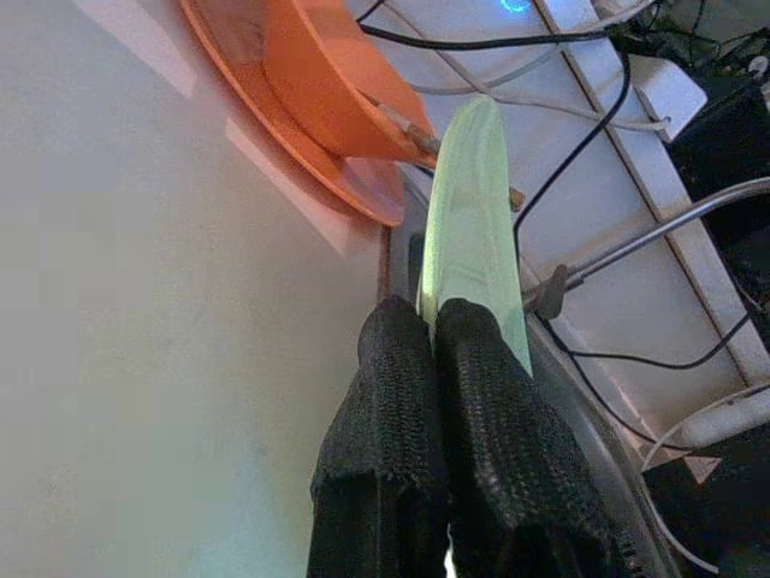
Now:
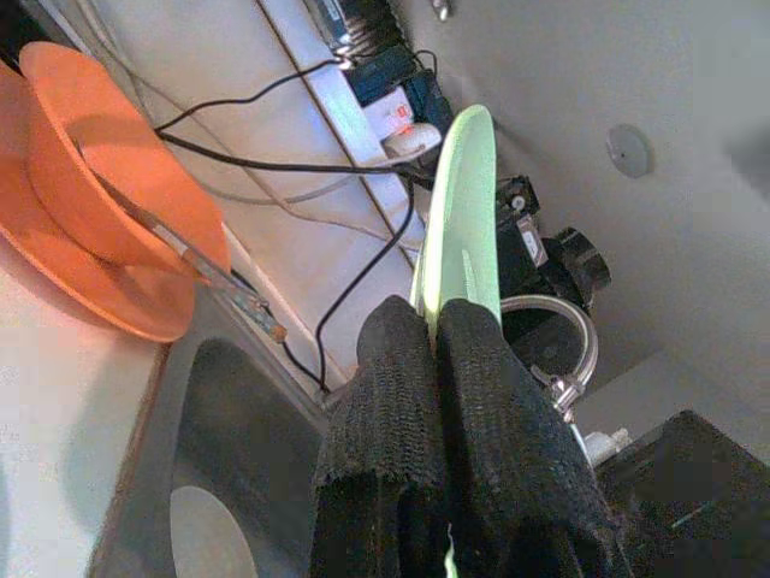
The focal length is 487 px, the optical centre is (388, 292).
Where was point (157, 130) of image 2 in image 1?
[358, 22]
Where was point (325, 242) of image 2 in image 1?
[524, 129]
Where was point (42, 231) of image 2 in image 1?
[283, 124]
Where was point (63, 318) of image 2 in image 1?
[309, 202]
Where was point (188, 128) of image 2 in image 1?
[382, 15]
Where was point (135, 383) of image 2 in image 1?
[369, 264]
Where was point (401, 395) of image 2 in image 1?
on the gripper
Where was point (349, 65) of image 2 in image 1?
out of view
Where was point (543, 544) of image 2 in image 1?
on the gripper
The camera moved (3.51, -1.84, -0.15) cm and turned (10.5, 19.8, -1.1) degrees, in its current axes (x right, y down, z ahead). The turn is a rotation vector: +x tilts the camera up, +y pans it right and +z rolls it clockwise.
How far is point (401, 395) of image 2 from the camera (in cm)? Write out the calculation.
Same point in image 1: it moves with the camera, so can't triangulate
Estimated depth ≈ 6.6 cm
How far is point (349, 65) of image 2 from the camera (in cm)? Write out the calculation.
Same point in image 1: out of view, so can't triangulate
Estimated depth ≈ 55.1 cm
